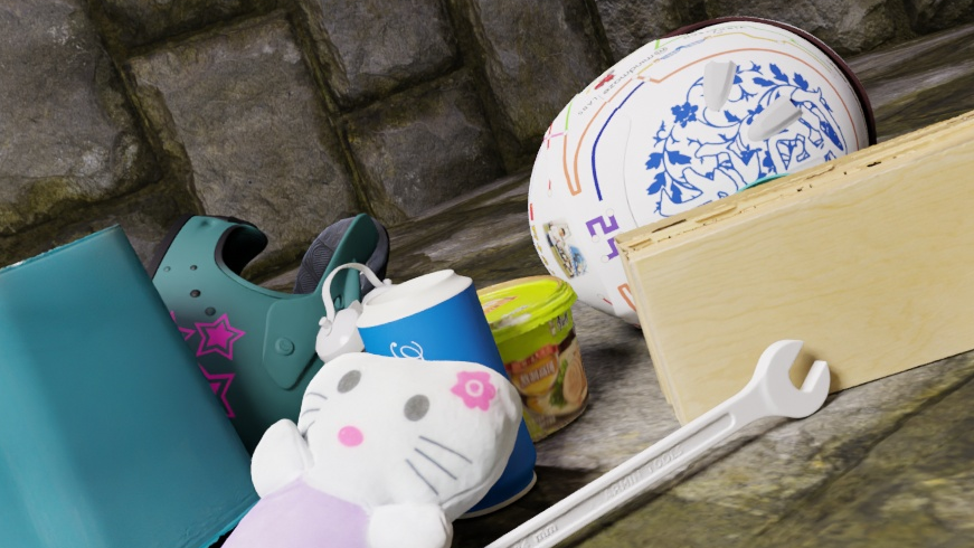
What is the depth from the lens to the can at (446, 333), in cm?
66.0
